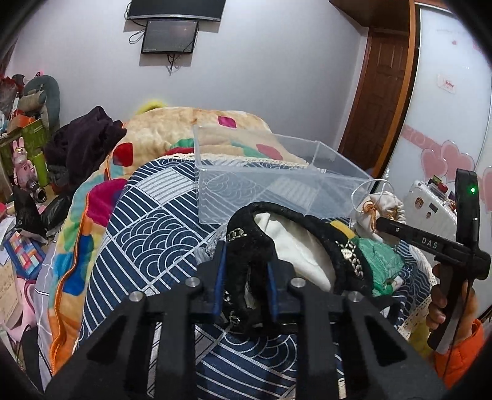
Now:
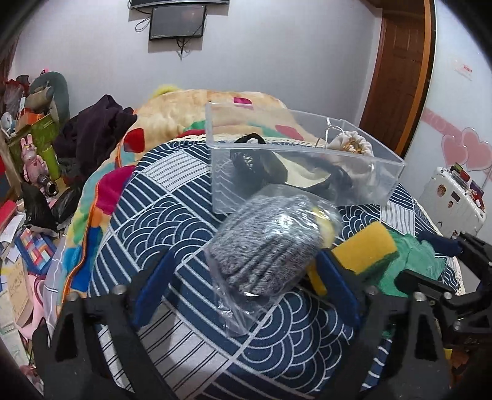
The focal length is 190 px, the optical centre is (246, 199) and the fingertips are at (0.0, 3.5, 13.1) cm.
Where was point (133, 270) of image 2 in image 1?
[132, 270]
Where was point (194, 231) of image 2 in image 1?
[183, 238]
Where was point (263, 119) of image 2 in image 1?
[245, 138]
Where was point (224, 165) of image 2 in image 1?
[208, 182]
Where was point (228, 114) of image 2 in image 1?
[213, 133]
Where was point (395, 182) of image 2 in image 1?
[364, 197]
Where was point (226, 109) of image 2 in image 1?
[211, 129]
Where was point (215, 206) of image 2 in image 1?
[201, 218]
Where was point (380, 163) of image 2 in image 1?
[350, 180]
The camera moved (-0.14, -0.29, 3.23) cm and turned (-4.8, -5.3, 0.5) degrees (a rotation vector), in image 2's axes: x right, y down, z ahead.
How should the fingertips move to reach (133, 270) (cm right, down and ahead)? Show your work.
In image 1: (132, 270)
Lens distortion: too large to triangulate
Estimated depth ~ 12.1 cm
Right of the camera ~ -8.8 cm
Down from the camera ~ 5.6 cm
Offset = (right, down, depth) - fingertips = (-8.8, 5.6, 12.1) - (0.0, 3.5, 13.1) = (-8.8, 2.1, -1.0) cm
Between the fingers? no
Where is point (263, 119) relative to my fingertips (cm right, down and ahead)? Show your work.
In image 1: (245, 138)
Lens distortion: small
With the camera's turn undone = (245, 138) rotated by (4.8, 5.3, -0.5) degrees = (262, 120)
Shift in x = 262 - 263 = -1 px, too small to triangulate
Estimated depth ~ 28.9 cm
Right of the camera ~ 2.7 cm
Down from the camera ~ -12.9 cm
Offset = (right, down, depth) - fingertips = (2.7, -12.9, 28.9) - (0.0, 3.5, 13.1) = (2.7, -16.4, 15.8) cm
Between the fingers? no
